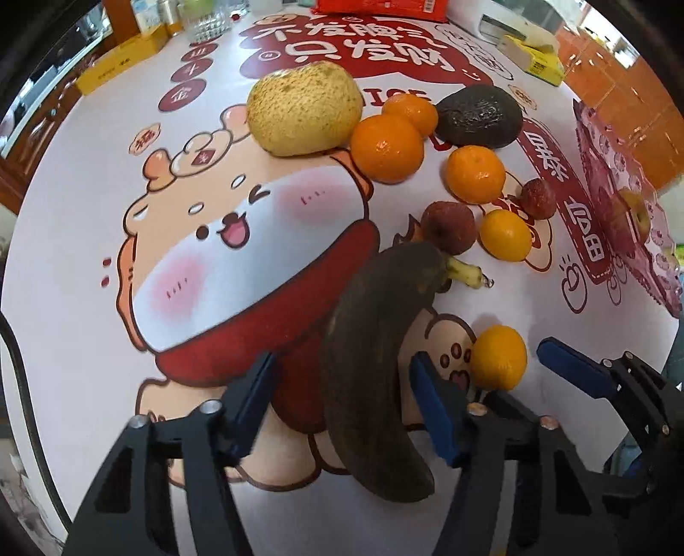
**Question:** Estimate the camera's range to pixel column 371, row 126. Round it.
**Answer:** 13 cm

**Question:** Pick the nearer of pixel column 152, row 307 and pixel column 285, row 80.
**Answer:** pixel column 285, row 80

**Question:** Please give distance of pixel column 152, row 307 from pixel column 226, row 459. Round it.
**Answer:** 11 cm

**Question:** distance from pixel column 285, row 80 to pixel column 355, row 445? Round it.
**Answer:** 18 cm

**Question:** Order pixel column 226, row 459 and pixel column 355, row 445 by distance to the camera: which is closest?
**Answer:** pixel column 226, row 459

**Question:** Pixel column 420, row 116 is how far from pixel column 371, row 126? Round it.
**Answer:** 4 cm

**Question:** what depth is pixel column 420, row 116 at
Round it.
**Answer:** 14 cm

